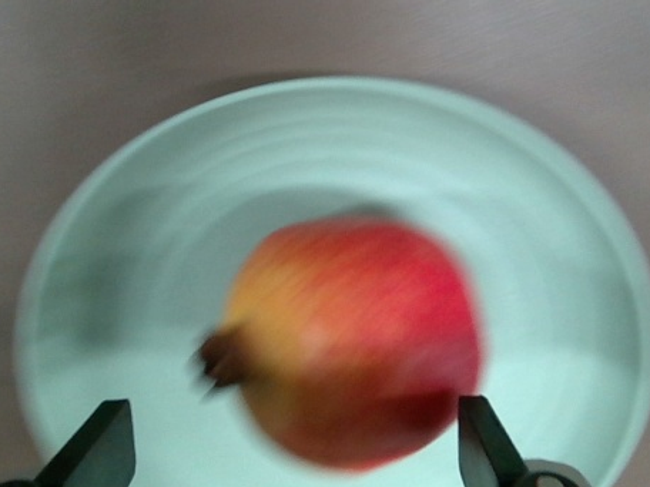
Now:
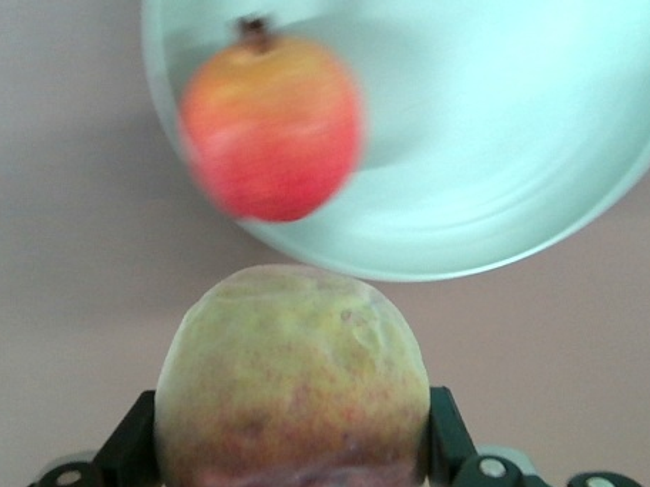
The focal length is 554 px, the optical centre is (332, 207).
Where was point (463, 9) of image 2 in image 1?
hidden
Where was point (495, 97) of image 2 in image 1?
hidden
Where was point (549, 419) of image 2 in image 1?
out of view
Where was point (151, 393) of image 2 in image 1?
on the gripper
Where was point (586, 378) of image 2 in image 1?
out of view
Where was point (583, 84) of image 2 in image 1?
hidden
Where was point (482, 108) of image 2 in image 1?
hidden
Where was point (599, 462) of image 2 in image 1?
out of view
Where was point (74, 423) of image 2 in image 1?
out of view
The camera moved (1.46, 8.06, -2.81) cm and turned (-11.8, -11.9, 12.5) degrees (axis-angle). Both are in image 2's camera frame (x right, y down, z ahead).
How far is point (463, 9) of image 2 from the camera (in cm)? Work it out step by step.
Same point in image 1: hidden, so can't triangulate
Estimated depth ≈ 23.9 cm
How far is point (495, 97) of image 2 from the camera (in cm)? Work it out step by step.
Same point in image 1: hidden, so can't triangulate
Estimated depth ≈ 25.8 cm
